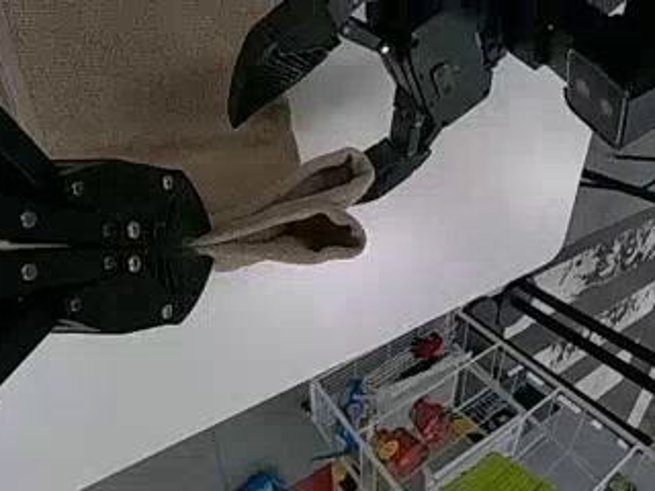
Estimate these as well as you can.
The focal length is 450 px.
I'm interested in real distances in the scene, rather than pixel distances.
est. distance the spot at <338, 271> to the spot at <60, 451>: 0.292m.
the spot at <60, 451> camera range: 0.392m.
the spot at <244, 389> z-depth: 0.475m.
larger camera distance the spot at <293, 31> or the spot at <338, 271>: The spot at <338, 271>.
closer to camera (the spot at <471, 142> vs the spot at <170, 236>): The spot at <170, 236>.
distance camera to the spot at <269, 422>: 1.725m.
